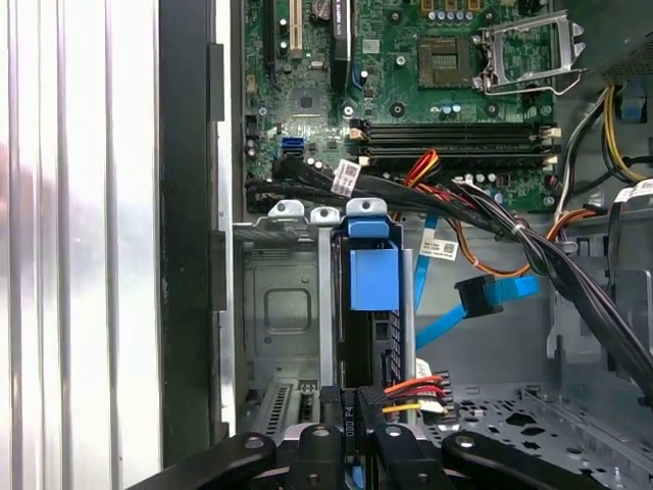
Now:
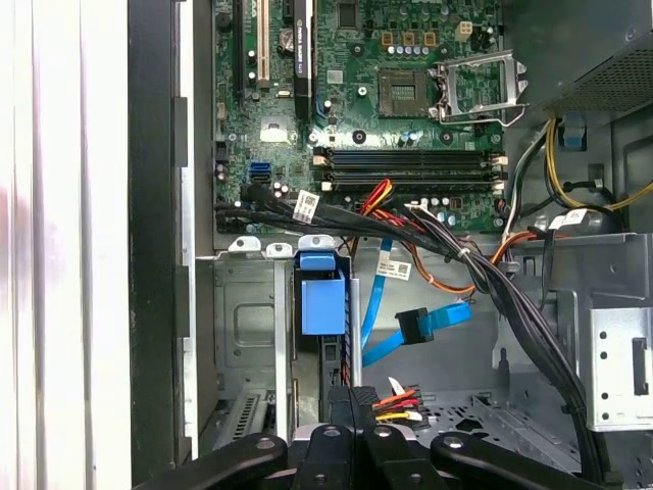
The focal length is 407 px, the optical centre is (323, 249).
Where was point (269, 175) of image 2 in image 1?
[302, 150]
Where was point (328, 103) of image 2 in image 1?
[364, 73]
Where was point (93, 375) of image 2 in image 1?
[118, 362]
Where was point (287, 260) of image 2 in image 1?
[333, 228]
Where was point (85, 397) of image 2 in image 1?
[110, 385]
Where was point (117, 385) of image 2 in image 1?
[143, 373]
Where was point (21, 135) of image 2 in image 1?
[46, 113]
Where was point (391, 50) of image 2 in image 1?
[432, 16]
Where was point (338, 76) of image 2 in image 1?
[374, 45]
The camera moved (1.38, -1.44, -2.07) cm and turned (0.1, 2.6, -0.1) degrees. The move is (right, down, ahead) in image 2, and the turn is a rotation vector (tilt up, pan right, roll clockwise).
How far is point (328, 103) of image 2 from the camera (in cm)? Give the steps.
In image 1: (364, 73)
Lens distortion: small
Corrected for the turn = (364, 73) rotated by (-0.1, -2.6, 0.1) degrees = (346, 75)
Disparity in y = 75 - 103 = -28 px
Pixels from centre = 75 - 249 = -174 px
Depth = (focal length * move down - pixels from centre * move ahead) / disparity = (407 * (-1.44) - (-174) * (-2.07)) / (-28) = (-586.08 - 360.18) / (-28) = -946.26 / (-28) = 33.8 cm
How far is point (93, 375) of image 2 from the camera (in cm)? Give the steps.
In image 1: (118, 362)
Lens distortion: small
Corrected for the turn = (118, 362) rotated by (-0.1, -2.6, 0.1) degrees = (94, 365)
Disparity in y = 365 - 375 = -10 px
Pixels from centre = 365 - 249 = 116 px
Depth = (focal length * move down - pixels from centre * move ahead) / disparity = (407 * (-1.44) - 116 * (-2.07)) / (-10) = (-586.08 - (-240.12)) / (-10) = -345.96 / (-10) = 34.6 cm
